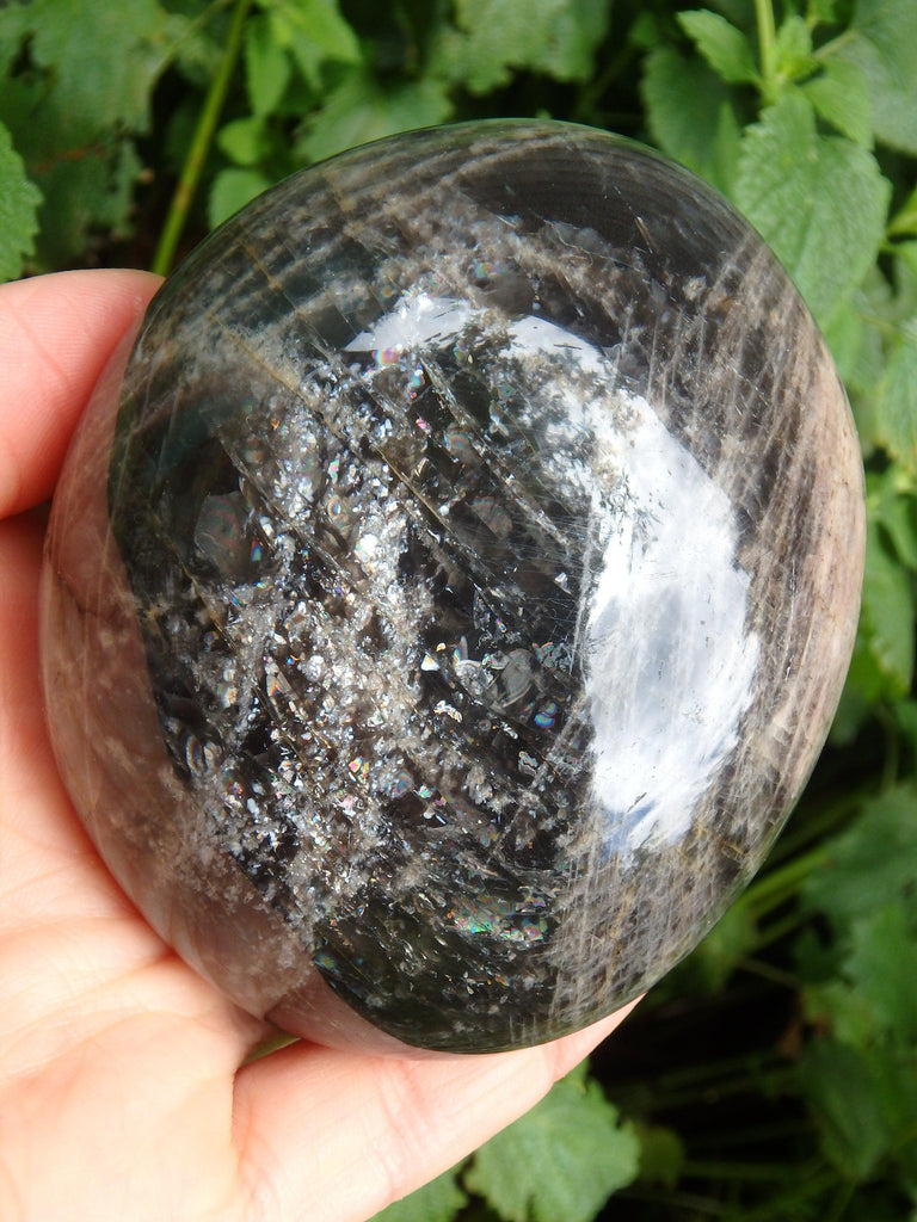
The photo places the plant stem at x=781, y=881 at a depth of 347 mm.
